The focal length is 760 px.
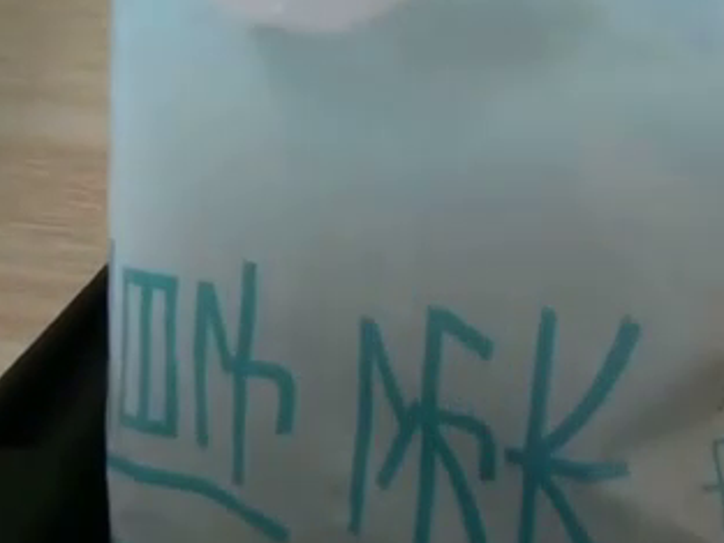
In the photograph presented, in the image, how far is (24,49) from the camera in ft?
0.487

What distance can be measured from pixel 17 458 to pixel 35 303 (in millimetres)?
82

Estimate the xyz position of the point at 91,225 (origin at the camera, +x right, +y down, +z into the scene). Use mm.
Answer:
(-50, -9, 151)

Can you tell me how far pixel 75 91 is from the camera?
0.486 feet

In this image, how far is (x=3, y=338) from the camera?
6.14 inches

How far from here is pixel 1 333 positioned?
15.6 cm

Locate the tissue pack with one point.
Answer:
[535, 190]

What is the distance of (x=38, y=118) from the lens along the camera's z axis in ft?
0.492

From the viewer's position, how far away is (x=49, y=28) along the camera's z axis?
147mm

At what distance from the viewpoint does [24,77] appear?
14.9 cm

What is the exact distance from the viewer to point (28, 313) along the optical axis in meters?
0.155

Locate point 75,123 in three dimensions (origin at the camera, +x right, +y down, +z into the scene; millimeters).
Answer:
(-53, -28, 149)
